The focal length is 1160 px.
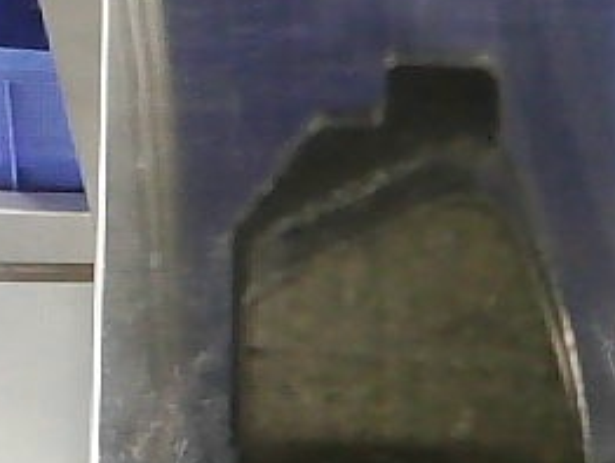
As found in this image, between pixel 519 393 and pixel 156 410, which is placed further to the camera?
pixel 156 410

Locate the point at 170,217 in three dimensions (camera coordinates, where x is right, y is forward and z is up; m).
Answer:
(-0.046, 0.401, 0.005)

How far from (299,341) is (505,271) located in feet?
0.07

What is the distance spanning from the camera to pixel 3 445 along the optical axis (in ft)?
3.87

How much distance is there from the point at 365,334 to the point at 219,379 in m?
0.24

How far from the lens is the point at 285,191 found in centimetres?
11.2

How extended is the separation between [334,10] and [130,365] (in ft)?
0.56

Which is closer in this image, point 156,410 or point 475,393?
point 475,393

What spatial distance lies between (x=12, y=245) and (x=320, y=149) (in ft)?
2.84

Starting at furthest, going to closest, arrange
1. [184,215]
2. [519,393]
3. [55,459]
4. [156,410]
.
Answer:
1. [55,459]
2. [184,215]
3. [156,410]
4. [519,393]

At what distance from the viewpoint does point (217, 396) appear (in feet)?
1.11

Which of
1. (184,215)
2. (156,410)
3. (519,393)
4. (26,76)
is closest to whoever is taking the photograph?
(519,393)

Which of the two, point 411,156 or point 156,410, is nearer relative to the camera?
point 411,156

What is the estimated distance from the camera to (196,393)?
1.193ft

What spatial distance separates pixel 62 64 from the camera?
69.8 centimetres

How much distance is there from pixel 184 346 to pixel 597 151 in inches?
6.52

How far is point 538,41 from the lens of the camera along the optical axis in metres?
0.45

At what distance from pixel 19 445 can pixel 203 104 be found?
82.9 cm

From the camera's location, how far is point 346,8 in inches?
18.13

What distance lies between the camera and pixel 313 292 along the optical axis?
0.11 meters

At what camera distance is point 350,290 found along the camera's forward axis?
0.11 metres

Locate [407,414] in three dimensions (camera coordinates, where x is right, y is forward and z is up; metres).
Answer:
(0.009, 0.105, -0.017)

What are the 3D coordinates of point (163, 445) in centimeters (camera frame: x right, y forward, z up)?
(-4.3, 35.4, -6.4)
